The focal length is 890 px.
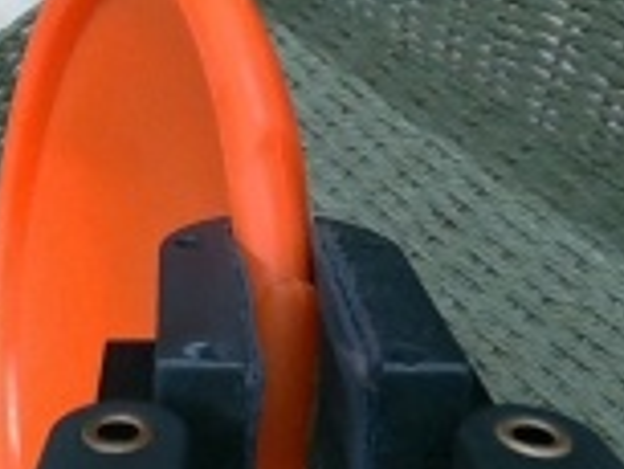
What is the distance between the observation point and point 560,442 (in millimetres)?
73

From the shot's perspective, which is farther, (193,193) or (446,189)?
(446,189)

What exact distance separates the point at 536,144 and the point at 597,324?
0.287 ft

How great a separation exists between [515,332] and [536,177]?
0.07m

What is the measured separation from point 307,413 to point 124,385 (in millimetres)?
20

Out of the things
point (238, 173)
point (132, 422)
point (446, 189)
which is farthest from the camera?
point (446, 189)

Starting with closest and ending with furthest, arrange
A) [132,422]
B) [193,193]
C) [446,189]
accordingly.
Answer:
[132,422] < [193,193] < [446,189]

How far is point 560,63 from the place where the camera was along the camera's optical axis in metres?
0.38

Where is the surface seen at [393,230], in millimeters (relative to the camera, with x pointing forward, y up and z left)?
(401, 2, -34)

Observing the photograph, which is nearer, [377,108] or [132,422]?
[132,422]

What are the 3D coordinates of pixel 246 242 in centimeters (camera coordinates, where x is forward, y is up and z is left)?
(9.8, -0.1, 0.7)

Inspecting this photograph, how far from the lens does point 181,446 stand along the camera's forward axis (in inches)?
2.72

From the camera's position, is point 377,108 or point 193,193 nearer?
point 193,193

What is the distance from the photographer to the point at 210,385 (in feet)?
0.25

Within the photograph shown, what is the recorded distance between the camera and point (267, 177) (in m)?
0.10

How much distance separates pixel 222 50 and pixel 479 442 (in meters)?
0.06

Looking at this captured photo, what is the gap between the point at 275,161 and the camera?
10.0 centimetres

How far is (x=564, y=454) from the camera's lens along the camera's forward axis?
71mm

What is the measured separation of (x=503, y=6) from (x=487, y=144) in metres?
0.07

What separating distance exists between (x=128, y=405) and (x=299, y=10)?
415 millimetres

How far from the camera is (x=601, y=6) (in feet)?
1.11

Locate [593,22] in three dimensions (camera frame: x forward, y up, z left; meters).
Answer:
(0.345, 0.079, -0.102)

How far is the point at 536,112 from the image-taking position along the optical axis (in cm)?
40.6
